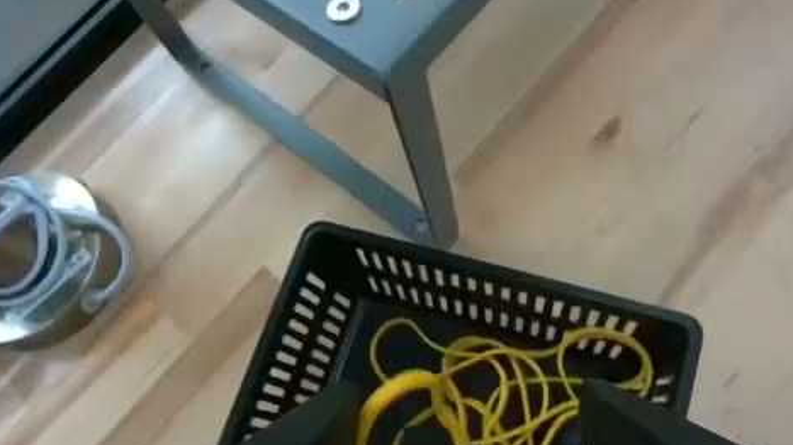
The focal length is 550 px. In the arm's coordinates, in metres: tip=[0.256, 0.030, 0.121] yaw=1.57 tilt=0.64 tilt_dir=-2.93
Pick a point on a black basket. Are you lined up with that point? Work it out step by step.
Black basket: at (367, 279)
Spot straight below the gripper: (495, 430)
Gap right in the image: about -0.053 m
Gap up in the image: about 0.066 m
Image right, in the arm's axes = (cos(yaw), sin(yaw)) = (cos(1.57), sin(1.57)) = (0.001, 1.000)
Image up, in the arm's axes = (-sin(yaw), cos(yaw)) = (-1.000, 0.001)
Move = gap right * image right + gap up * image up = -0.053 * (0.001, 1.000) + 0.066 * (-1.000, 0.001) = (-0.066, -0.053) m
Target = tip + move = (0.256, 0.030) + (-0.066, -0.053) = (0.190, -0.023) m
Length of the move = sqrt((-0.066)^2 + (-0.053)^2) = 0.085 m
Lined up (within 0.02 m)? 0.085 >= 0.02, so no
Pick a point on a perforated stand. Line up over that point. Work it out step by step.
Perforated stand: at (381, 50)
Spot straight below the gripper: (495, 430)
Gap right in the image: about -0.021 m
Gap up in the image: about 0.091 m
Image right, in the arm's axes = (cos(yaw), sin(yaw)) = (cos(1.57), sin(1.57)) = (0.001, 1.000)
Image up, in the arm's axes = (-sin(yaw), cos(yaw)) = (-1.000, 0.001)
Move = gap right * image right + gap up * image up = -0.021 * (0.001, 1.000) + 0.091 * (-1.000, 0.001) = (-0.091, -0.021) m
Target = tip + move = (0.256, 0.030) + (-0.091, -0.021) = (0.165, 0.009) m
Length of the move = sqrt((-0.091)^2 + (-0.021)^2) = 0.093 m
Lined up to begin with (within 0.02 m)? 0.093 >= 0.02, so no
